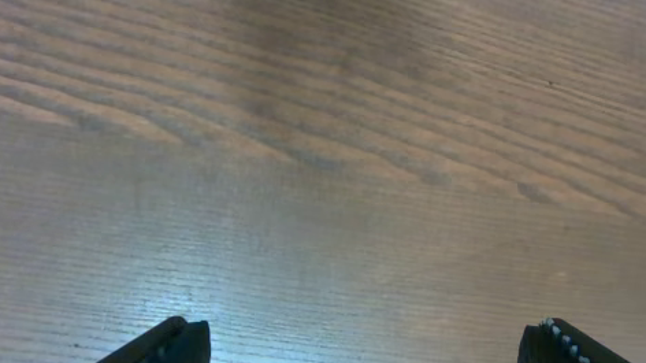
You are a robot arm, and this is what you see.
**Question:** Can you tell how far point column 502, row 178 is from the camera? (Unit: m) Use a full sentence.
**Answer:** The scene depth at point column 502, row 178 is 0.322 m.

**Question:** For this image, determine the depth of point column 549, row 26. (Unit: m) Use a full sentence.
**Answer:** The estimated depth of point column 549, row 26 from the camera is 0.329 m.

**Question:** Point column 153, row 136 nearer to the lens than point column 568, row 92?
**Answer:** yep

